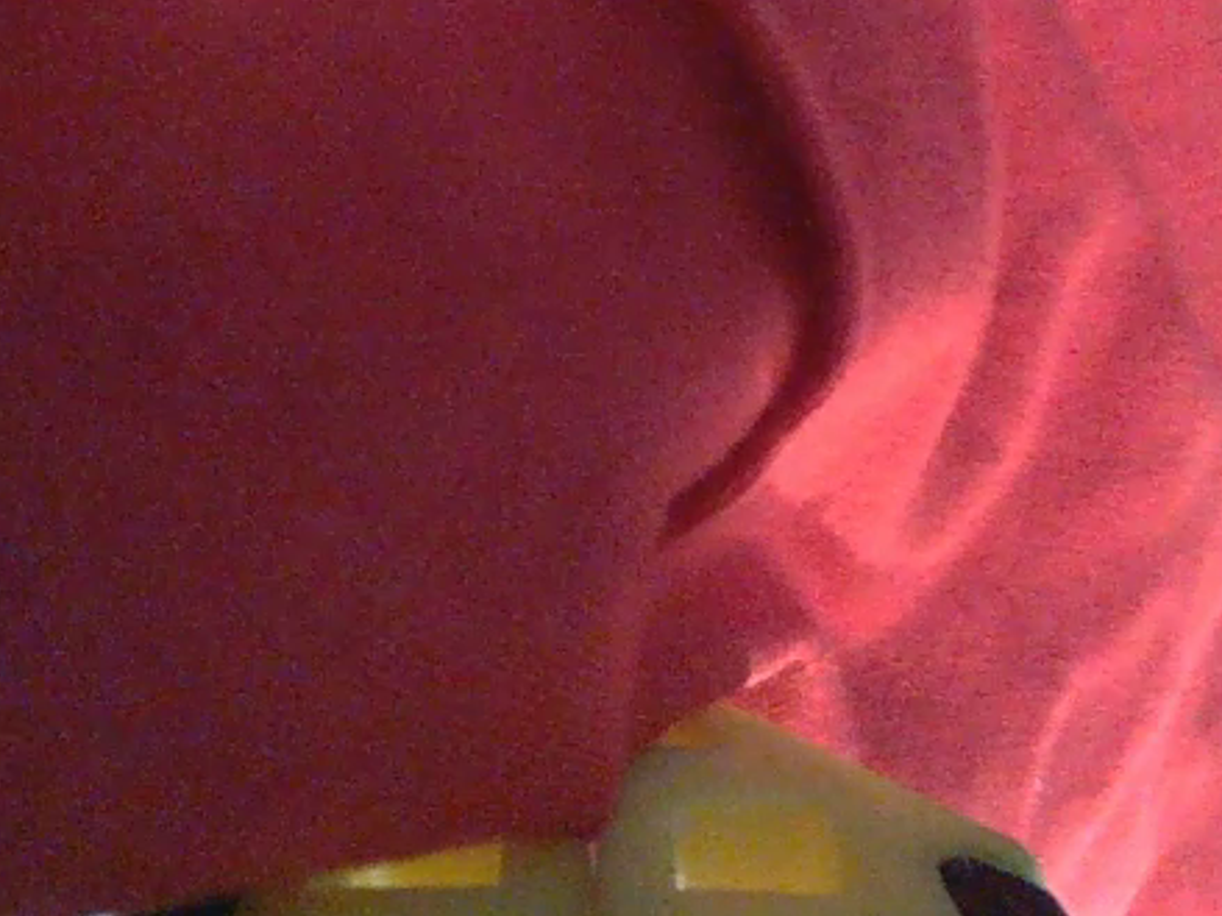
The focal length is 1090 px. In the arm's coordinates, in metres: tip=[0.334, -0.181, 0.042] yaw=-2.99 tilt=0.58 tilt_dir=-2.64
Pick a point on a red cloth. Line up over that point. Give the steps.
Red cloth: at (432, 232)
Spot straight below the gripper: (461, 602)
Error right in the image: about -0.002 m
Error up in the image: about 0.041 m
Image right, in the arm's axes = (cos(yaw), sin(yaw)) = (cos(-2.99), sin(-2.99)) = (-0.989, -0.151)
Image up, in the arm's axes = (-sin(yaw), cos(yaw)) = (0.151, -0.989)
Move = error right * image right + error up * image up = -0.002 * (-0.989, -0.151) + 0.041 * (0.151, -0.989) = (0.008, -0.040) m
Target = tip + move = (0.334, -0.181) + (0.008, -0.040) = (0.342, -0.221) m
Distance to move = sqrt(0.008^2 + (-0.040)^2) = 0.041 m
Lined up before the move (within 0.02 m)? 0.041 >= 0.02, so no
